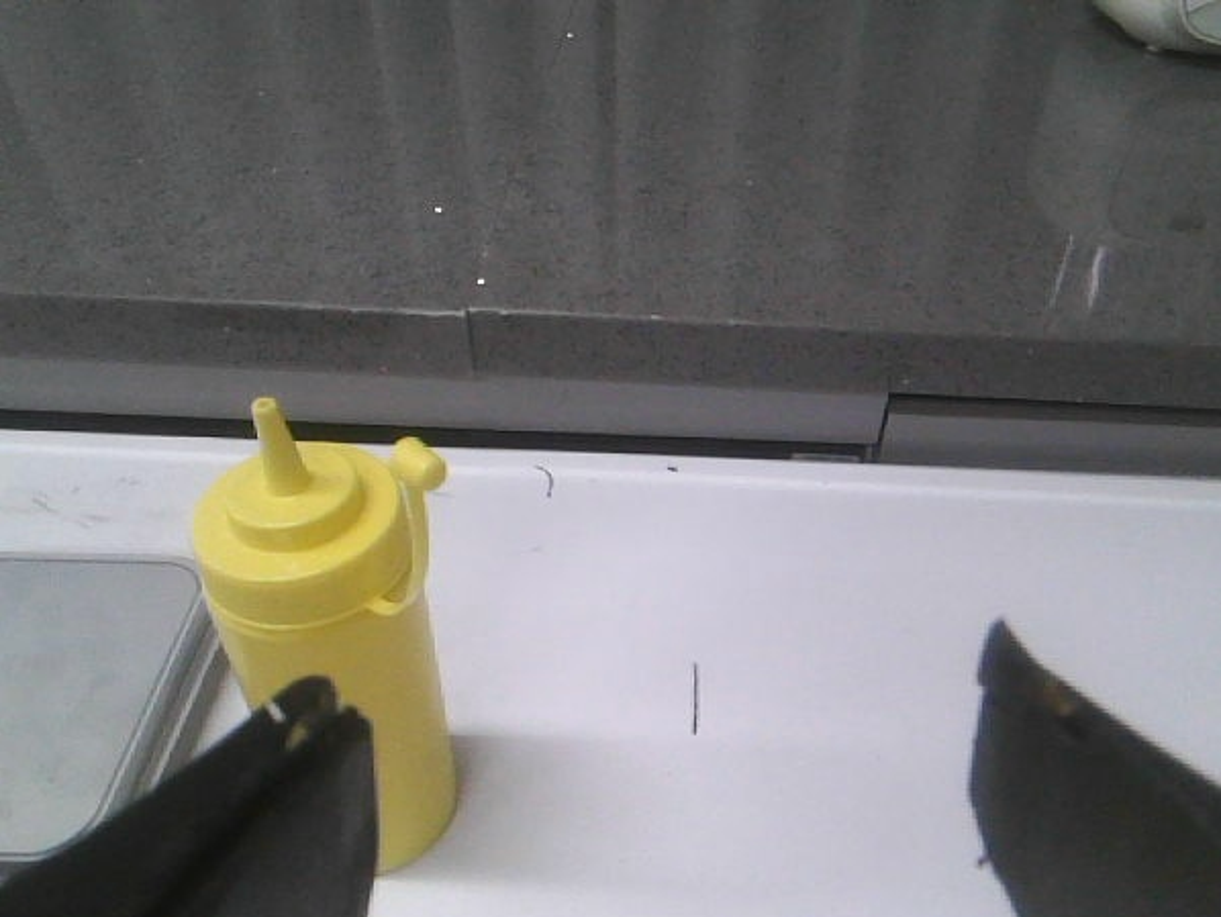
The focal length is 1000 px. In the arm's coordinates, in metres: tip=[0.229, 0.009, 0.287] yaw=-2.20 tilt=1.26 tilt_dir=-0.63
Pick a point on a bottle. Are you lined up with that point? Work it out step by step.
Bottle: at (329, 623)
Going straight down, the gripper lands: below the image
Error right in the image ~ -0.095 m
Error up in the image ~ 0.125 m
Image right, in the arm's axes = (cos(yaw), sin(yaw)) = (cos(-2.20), sin(-2.20)) = (-0.589, -0.808)
Image up, in the arm's axes = (-sin(yaw), cos(yaw)) = (0.808, -0.589)
Move = error right * image right + error up * image up = -0.095 * (-0.589, -0.808) + 0.125 * (0.808, -0.589) = (0.157, 0.003) m
Goal = tip + move = (0.229, 0.009) + (0.157, 0.003) = (0.386, 0.012) m
Length of the move = sqrt(0.157**2 + 0.003**2) = 0.157 m
Lined up (within 0.02 m)? 0.157 >= 0.02, so no
